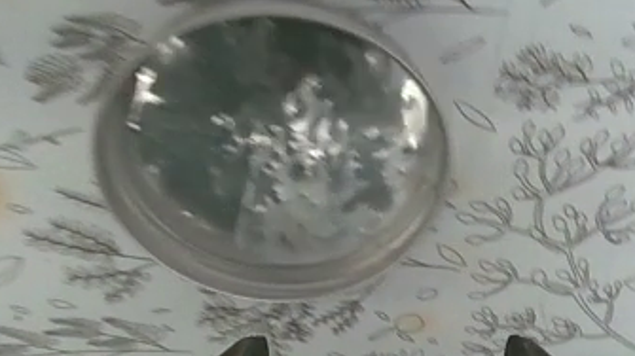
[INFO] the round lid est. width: 3.5 inches
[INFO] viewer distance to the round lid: 7.5 inches
